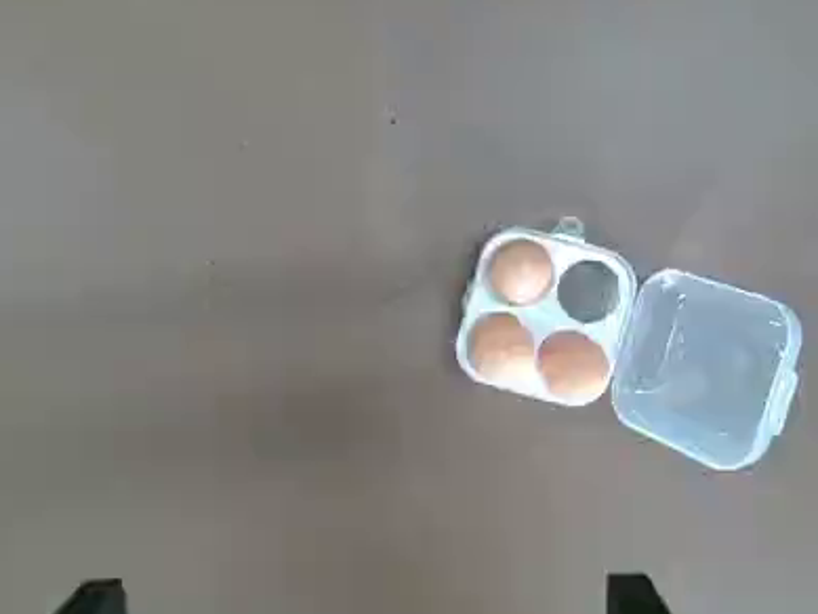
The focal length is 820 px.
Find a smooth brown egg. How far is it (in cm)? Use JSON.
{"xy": [497, 339], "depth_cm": 51.7}
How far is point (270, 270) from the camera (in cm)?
56.4
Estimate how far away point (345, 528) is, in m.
0.579
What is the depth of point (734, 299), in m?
0.481
